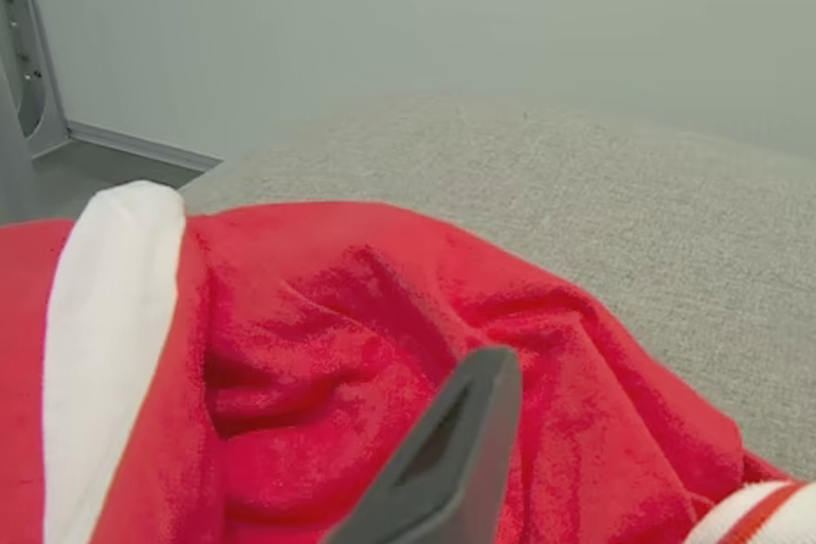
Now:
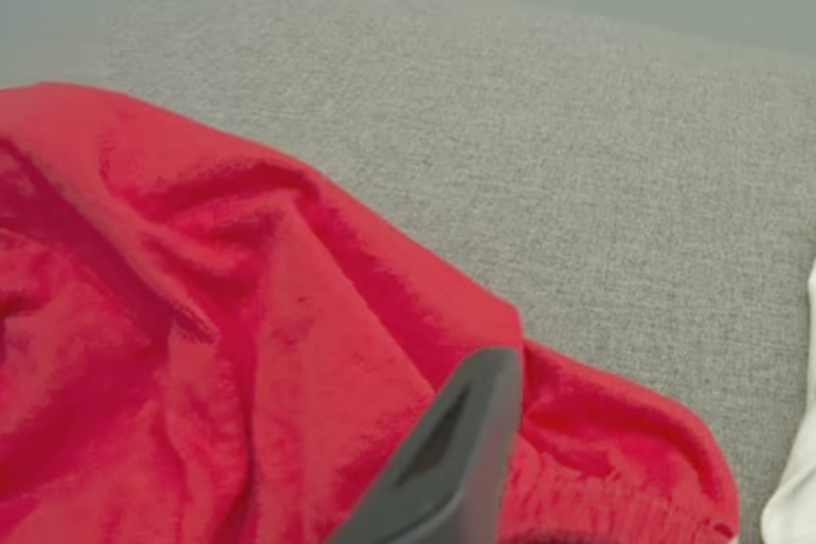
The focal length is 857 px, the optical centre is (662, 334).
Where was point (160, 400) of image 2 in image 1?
hidden
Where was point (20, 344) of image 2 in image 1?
[349, 408]
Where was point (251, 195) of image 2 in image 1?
[546, 313]
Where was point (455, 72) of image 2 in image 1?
[647, 197]
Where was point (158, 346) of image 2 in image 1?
hidden
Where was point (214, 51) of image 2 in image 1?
[449, 163]
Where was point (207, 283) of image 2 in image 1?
hidden
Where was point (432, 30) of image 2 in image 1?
[626, 156]
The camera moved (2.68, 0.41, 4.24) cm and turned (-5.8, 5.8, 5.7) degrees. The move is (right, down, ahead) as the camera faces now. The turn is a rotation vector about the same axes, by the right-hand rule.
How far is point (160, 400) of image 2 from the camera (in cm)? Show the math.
Same point in image 1: hidden, so can't triangulate
Estimated depth ≈ 16.0 cm
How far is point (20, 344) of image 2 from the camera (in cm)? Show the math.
Same point in image 1: (349, 408)
Lens distortion: too large to triangulate
Estimated depth ≈ 16.4 cm
